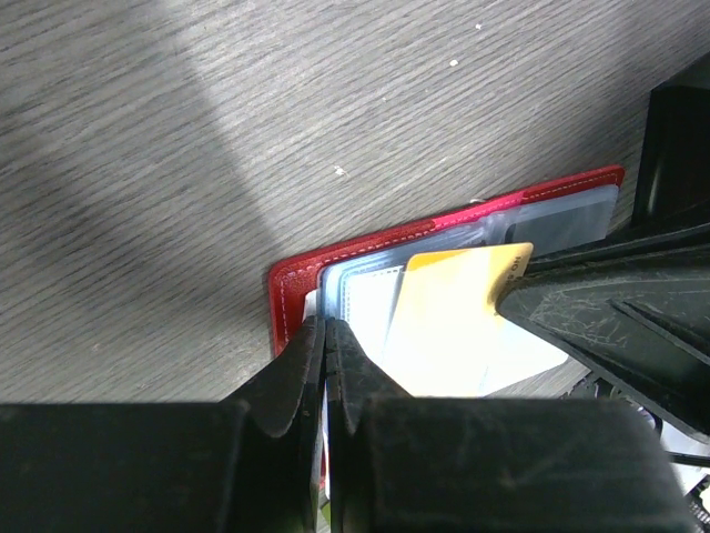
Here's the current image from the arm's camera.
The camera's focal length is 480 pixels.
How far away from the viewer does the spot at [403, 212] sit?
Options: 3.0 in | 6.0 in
6.0 in
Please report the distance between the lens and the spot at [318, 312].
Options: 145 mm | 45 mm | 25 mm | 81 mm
145 mm
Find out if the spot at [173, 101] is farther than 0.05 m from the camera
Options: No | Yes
Yes
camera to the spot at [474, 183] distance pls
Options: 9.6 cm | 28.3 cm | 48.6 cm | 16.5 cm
16.5 cm
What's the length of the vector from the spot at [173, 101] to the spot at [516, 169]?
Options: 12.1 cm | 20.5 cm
12.1 cm
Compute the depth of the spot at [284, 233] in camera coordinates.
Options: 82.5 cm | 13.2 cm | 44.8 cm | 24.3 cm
13.2 cm
